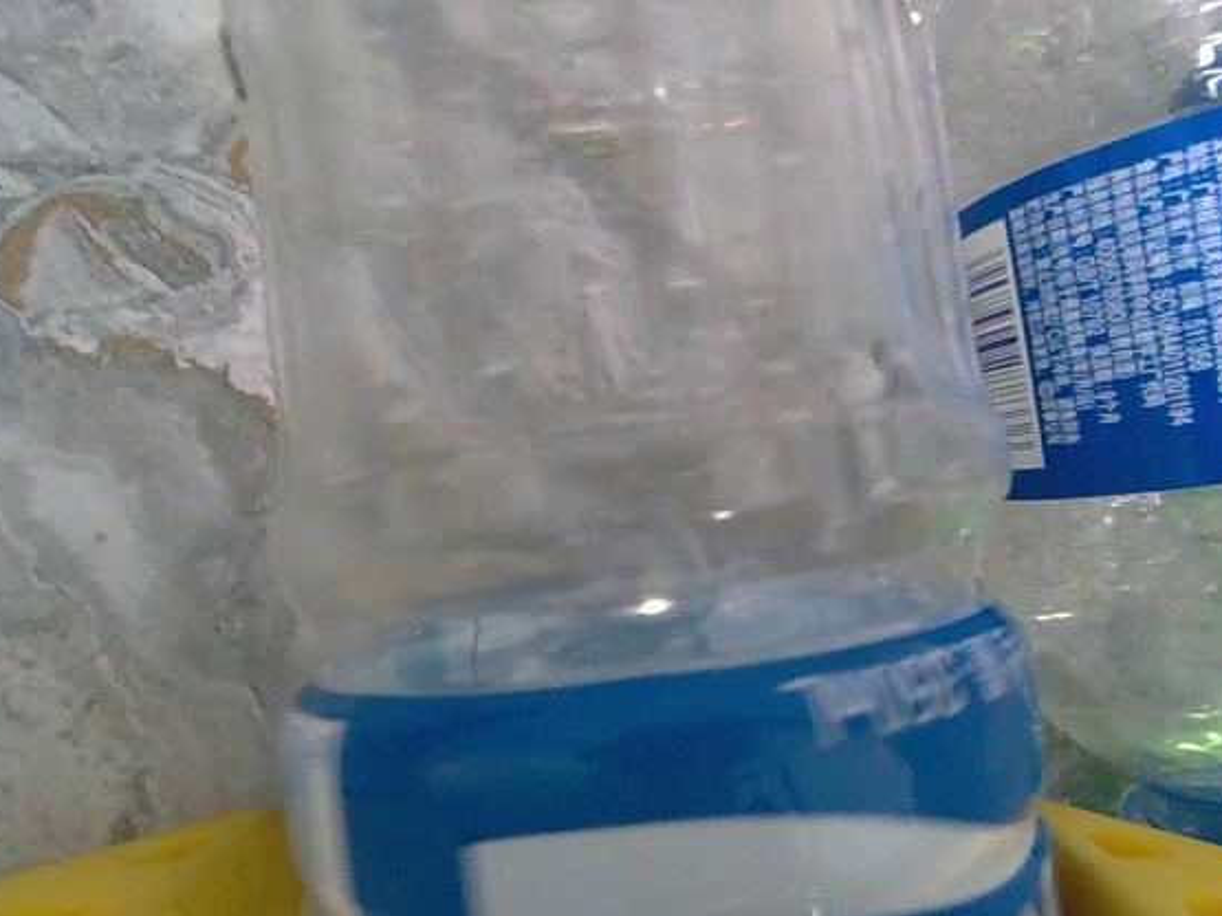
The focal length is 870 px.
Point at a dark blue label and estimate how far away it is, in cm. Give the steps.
Location: (1143, 274)
Opposite edges: (1140, 135), (1179, 487)
Span in pixels = sqrt((1179 - 1140)^2 + (487 - 135)^2) = 354 px
Real span: about 4.0 cm
Distance = focal length * real span / span in pixels = 870 * 4.0 / 354 = 9.8 cm
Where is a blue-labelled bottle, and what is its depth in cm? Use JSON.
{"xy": [659, 743], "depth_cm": 6.1}
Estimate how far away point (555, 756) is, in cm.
6.1
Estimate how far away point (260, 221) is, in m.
0.098
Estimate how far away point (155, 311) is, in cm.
9.3
